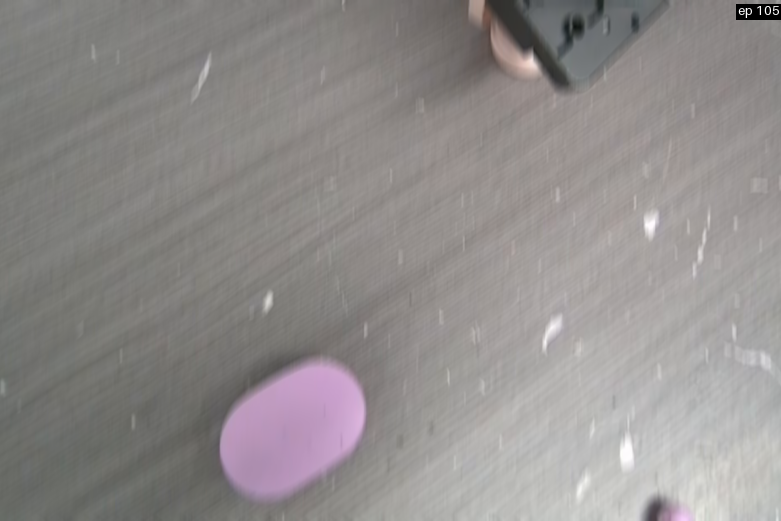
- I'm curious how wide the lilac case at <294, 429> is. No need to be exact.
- 4 cm.
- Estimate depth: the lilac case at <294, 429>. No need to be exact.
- 22 cm.
